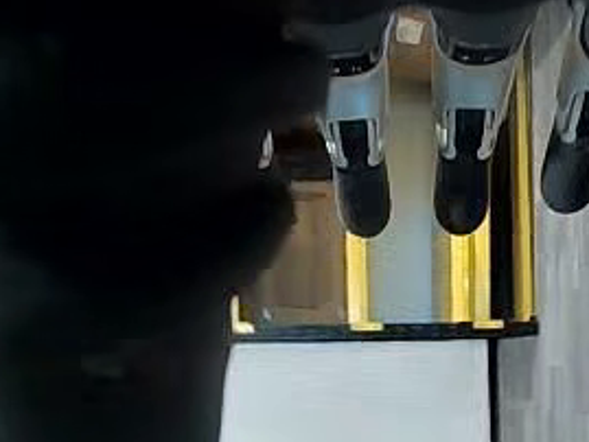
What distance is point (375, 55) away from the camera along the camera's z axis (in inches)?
5.06

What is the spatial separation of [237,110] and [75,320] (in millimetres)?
22

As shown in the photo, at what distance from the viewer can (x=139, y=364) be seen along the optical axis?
0.062 meters

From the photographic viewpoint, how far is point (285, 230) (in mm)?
71

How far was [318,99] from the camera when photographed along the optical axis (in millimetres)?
71

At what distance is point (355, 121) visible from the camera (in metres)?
0.151

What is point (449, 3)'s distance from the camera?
84mm

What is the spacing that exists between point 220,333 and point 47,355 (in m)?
0.017

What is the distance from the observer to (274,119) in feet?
0.212

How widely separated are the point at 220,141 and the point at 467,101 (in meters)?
0.099

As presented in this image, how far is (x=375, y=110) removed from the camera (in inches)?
5.88

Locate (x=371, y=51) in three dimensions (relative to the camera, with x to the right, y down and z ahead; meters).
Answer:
(0.014, -0.030, 0.124)

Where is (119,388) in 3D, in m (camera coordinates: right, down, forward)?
(-0.016, 0.015, 0.062)

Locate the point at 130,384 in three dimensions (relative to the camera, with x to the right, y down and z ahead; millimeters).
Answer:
(-15, 15, 63)

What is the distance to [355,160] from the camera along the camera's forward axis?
0.167m
